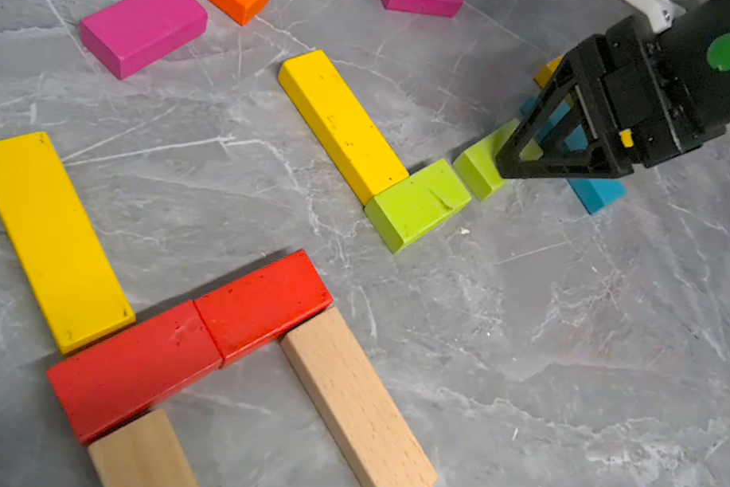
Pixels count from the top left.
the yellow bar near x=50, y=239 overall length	9.1 cm
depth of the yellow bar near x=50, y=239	22.1 cm
